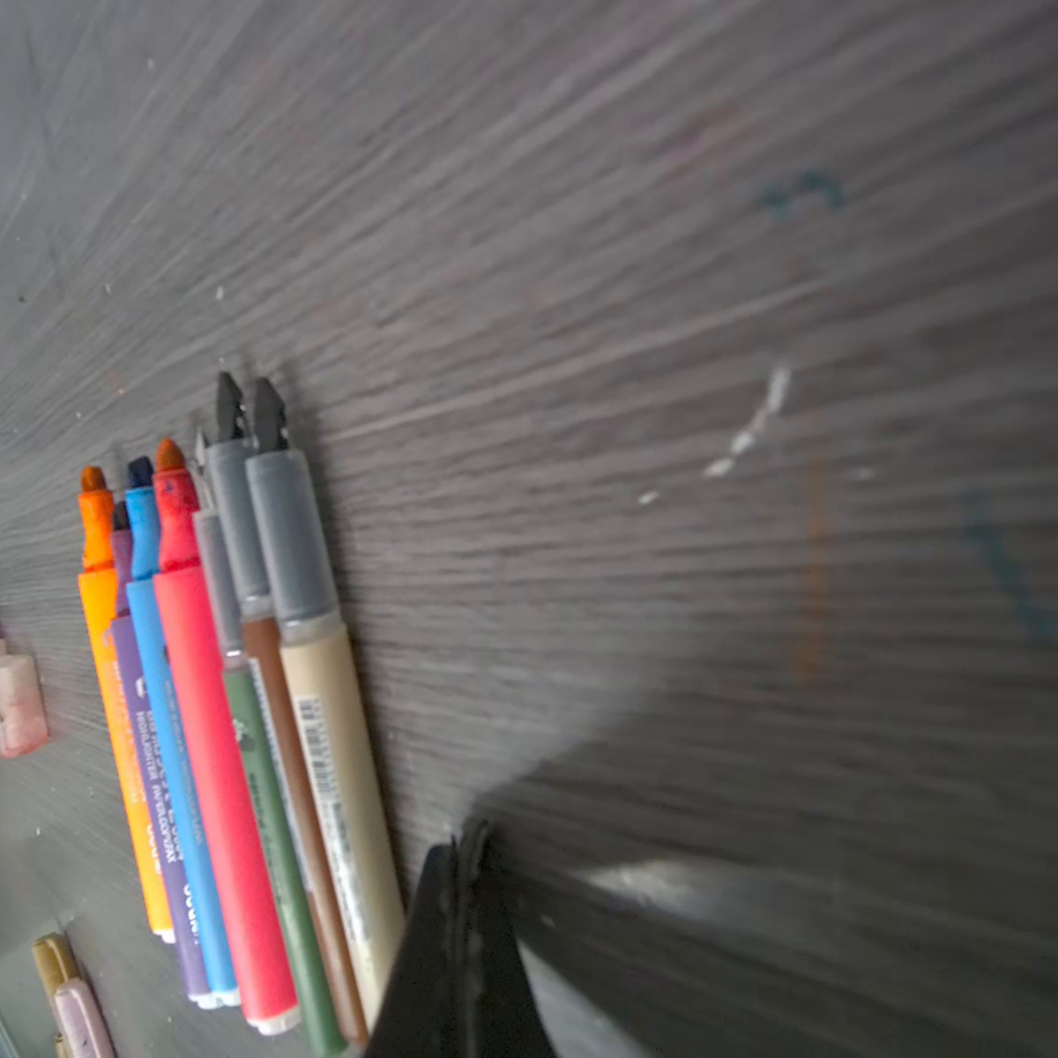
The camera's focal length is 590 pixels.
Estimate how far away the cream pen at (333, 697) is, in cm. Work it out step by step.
Physical span ≈ 1.1 cm
Endpoints: (293, 707), (360, 692)
Span in pixels = √((360 - 293)² + (707 - 692)²) = 69 px
Depth = focal length × physical span / span in pixels = 590 × 1.1 / 69 = 9.4 cm
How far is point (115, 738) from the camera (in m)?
0.158
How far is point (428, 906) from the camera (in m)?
0.078
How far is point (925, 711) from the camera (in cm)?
5.4
